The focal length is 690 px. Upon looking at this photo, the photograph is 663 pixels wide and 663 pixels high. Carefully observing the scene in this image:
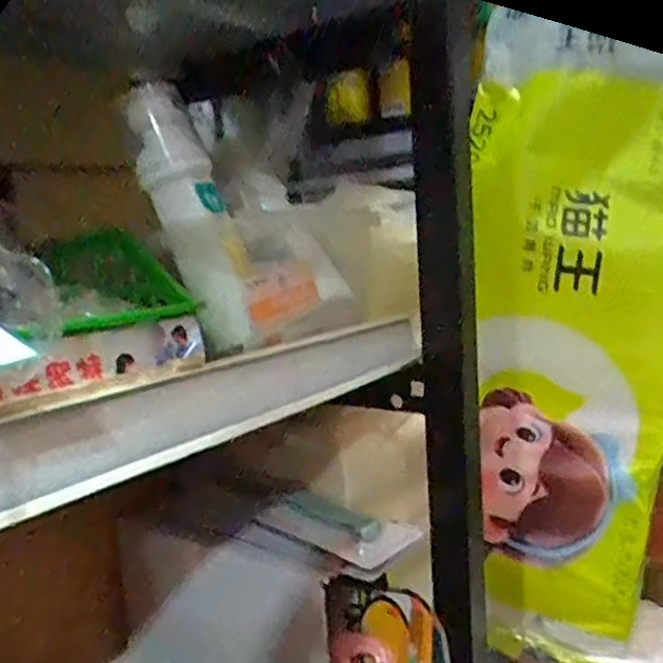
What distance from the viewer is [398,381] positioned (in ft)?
1.655

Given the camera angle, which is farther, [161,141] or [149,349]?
[161,141]

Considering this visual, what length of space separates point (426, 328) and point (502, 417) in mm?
206

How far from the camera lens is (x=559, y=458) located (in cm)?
63.3

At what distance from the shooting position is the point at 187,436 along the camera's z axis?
0.322 metres

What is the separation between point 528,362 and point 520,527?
6.45 inches

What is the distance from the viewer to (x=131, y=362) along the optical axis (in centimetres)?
31.2

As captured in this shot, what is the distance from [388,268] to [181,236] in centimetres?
28.3

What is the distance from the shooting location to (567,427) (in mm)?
627

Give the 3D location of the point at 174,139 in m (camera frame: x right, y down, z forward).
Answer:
(-0.089, -0.108, 0.387)

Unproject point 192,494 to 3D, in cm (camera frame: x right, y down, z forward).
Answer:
(-12.3, 14.4, 60.7)

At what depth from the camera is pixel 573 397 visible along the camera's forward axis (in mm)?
620

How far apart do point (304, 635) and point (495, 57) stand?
593 mm

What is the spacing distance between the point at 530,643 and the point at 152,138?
22.74 inches

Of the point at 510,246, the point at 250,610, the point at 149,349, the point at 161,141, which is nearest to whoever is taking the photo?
the point at 149,349

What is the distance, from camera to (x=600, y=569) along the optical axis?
625mm

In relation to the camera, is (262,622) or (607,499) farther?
(607,499)

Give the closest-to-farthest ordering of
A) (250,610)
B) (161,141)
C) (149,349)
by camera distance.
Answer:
1. (149,349)
2. (161,141)
3. (250,610)

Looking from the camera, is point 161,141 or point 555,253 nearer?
point 161,141

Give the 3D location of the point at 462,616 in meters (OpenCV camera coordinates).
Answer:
(0.104, 0.225, 0.543)

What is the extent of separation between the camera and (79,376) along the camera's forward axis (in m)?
0.290

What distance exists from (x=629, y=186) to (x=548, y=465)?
259 mm

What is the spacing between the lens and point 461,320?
19.19 inches
